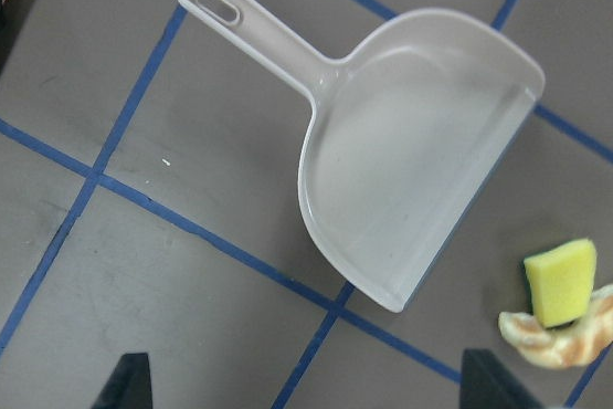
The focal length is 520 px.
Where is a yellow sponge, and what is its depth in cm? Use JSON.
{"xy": [560, 273], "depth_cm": 43.7}
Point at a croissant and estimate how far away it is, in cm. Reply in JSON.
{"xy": [572, 345], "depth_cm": 44.9}
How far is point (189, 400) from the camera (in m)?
0.461
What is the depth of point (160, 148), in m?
0.438
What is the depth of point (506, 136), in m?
0.451
